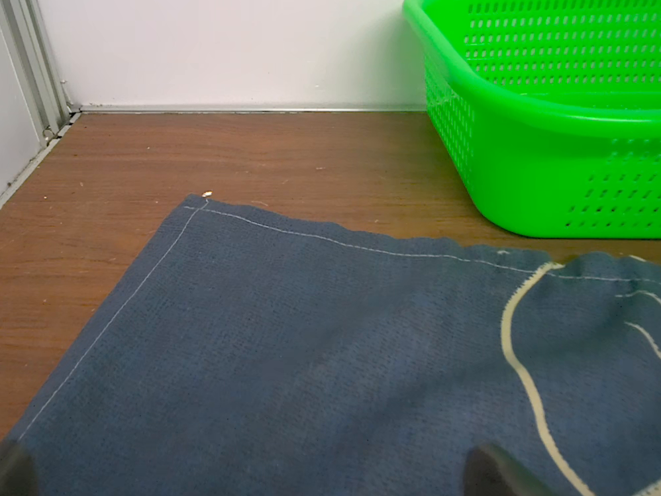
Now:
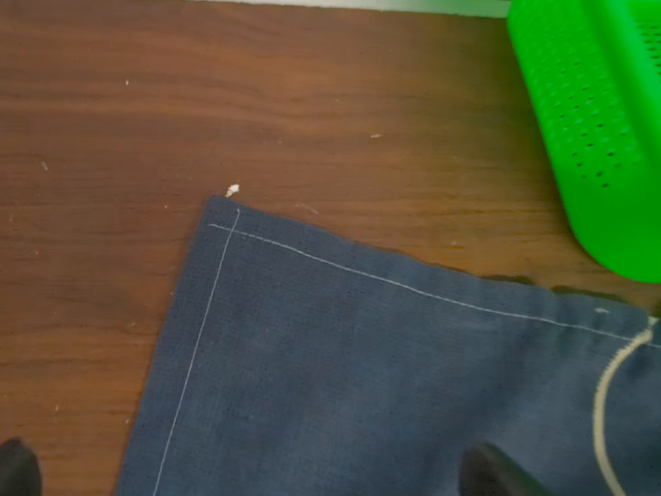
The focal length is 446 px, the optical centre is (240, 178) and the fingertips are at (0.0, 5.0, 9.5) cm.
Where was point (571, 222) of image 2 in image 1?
[471, 197]
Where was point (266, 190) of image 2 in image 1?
[232, 194]
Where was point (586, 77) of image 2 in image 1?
[452, 102]
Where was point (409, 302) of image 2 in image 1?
[332, 249]
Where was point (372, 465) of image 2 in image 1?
[283, 343]
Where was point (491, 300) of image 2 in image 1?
[403, 248]
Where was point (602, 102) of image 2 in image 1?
[457, 105]
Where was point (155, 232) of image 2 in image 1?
[146, 214]
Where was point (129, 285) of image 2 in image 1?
[118, 239]
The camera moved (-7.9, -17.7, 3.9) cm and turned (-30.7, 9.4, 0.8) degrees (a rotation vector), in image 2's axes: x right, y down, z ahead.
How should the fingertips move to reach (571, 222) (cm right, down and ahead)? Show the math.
Match in image 1: (471, 197)
Lens distortion: small
Without the rotation = (471, 197) rotated by (30.7, -9.4, -0.8) degrees = (405, -57)
Disparity in y = -57 - 222 = -279 px
Pixels from centre = -57 - 178 = -235 px
Depth = (focal length × move down - pixels from centre × move ahead) / disparity = (446 × (-17.7) - (-235) × 3.9) / (-279) = (-7894.2 - (-916.5)) / (-279) = -6977.7 / (-279) = 25.0 cm
Right of the camera ≈ 18.6 cm
Down from the camera ≈ 2.2 cm
Offset = (right, down, depth) - fingertips = (18.6, 2.2, 25.0) - (0.0, 5.0, 9.5) = (18.6, -2.8, 15.5) cm
Between the fingers? no
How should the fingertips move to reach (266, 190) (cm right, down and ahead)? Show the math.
Match in image 1: (232, 194)
Lens distortion: small
Without the rotation = (232, 194) rotated by (30.7, -9.4, -0.8) degrees = (148, -68)
Disparity in y = -68 - 190 = -258 px
Pixels from centre = -68 - 178 = -246 px
Depth = (focal length × move down - pixels from centre × move ahead) / disparity = (446 × (-17.7) - (-246) × 3.9) / (-258) = (-7894.2 - (-959.4)) / (-258) = -6934.8 / (-258) = 26.9 cm
Right of the camera = (x - centre x) × depth / focal length = (266 - 240) × 26.9 / 446 = 1.6 cm
Down from the camera = (y - centre y) × depth / focal length = (190 - 178) × 26.9 / 446 = 0.7 cm
Offset = (right, down, depth) - fingertips = (1.6, 0.7, 26.9) - (0.0, 5.0, 9.5) = (1.6, -4.3, 17.4) cm
Between the fingers? no
